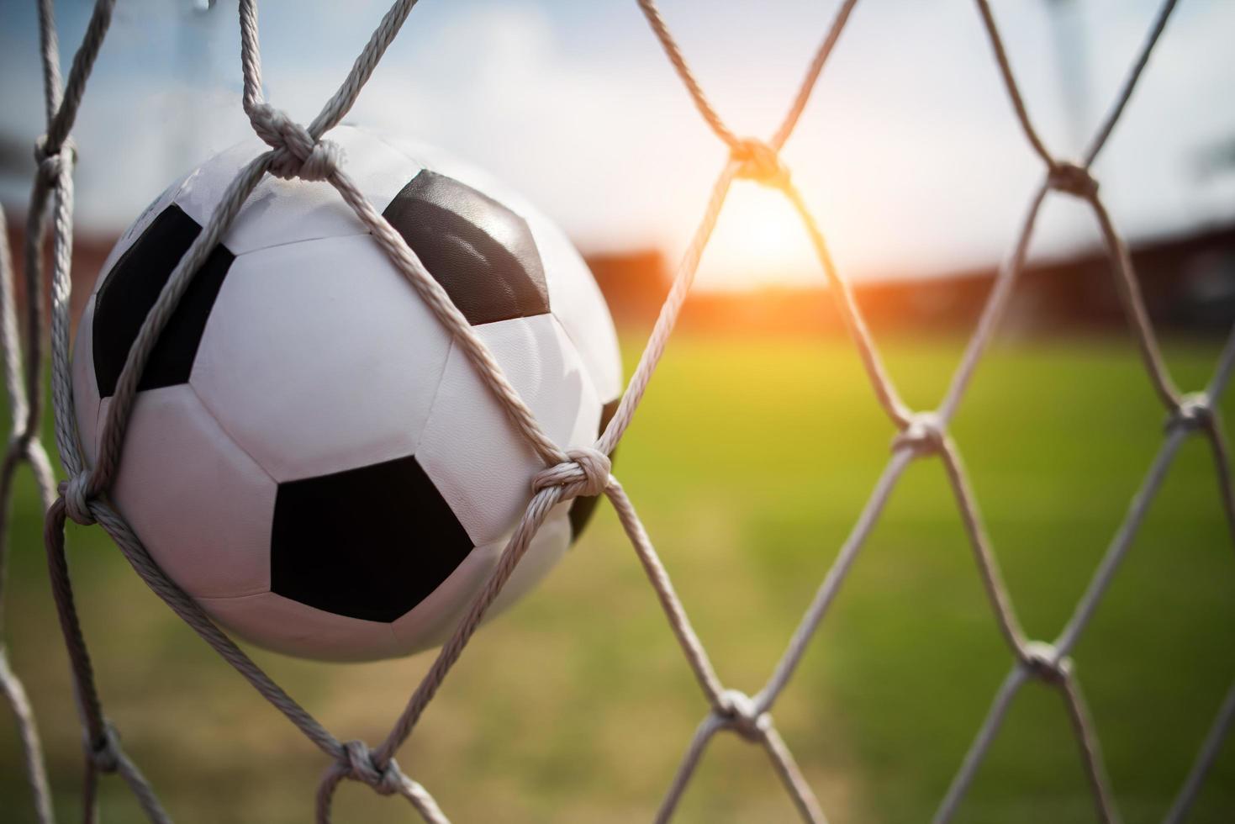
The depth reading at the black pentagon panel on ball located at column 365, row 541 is 42 cm.
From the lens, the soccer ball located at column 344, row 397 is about 41 cm away.
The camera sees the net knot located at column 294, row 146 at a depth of 41 cm.
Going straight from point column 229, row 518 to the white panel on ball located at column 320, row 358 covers 7 cm.
